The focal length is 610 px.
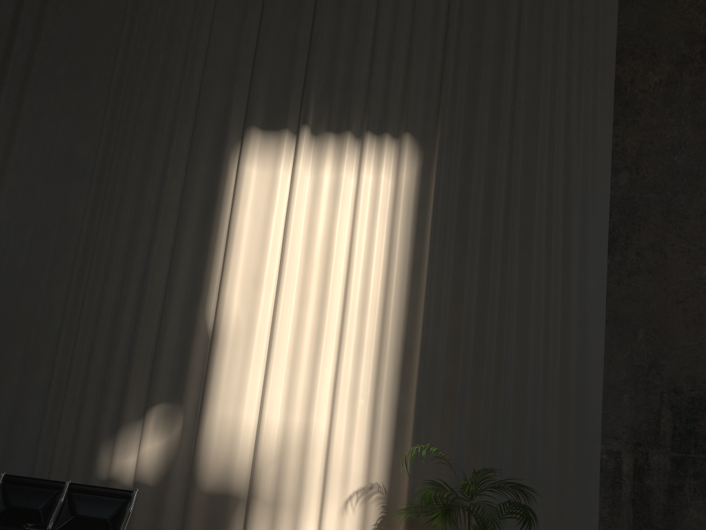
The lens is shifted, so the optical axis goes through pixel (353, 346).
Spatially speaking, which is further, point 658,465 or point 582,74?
point 582,74

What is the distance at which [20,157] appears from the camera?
6.49 meters

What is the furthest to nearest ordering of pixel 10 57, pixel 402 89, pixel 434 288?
pixel 10 57
pixel 402 89
pixel 434 288

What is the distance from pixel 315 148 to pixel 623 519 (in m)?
4.49

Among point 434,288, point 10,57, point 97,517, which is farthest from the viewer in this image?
point 10,57

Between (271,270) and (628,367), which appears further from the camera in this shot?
(271,270)

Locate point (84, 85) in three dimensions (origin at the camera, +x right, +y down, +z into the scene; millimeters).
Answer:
(-2905, -2829, 6554)

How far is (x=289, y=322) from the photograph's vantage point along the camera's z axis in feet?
19.0

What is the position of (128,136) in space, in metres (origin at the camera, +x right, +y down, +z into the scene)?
(-2.37, -2.21, 6.39)

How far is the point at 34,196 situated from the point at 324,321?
11.2 ft

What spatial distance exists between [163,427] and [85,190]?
105 inches

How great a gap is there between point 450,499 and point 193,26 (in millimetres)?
5495

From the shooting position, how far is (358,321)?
567cm

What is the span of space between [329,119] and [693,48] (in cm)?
361

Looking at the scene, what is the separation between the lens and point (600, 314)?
5.41 meters

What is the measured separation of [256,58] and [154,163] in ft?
5.01

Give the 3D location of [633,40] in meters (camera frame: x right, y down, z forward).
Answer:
(2.78, -3.04, 6.00)

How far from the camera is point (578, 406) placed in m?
5.26

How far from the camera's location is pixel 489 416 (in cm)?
534

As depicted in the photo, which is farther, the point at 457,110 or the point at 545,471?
the point at 457,110

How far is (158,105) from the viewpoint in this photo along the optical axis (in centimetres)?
636

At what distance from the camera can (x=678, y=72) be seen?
5.88m

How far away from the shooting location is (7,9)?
683 centimetres
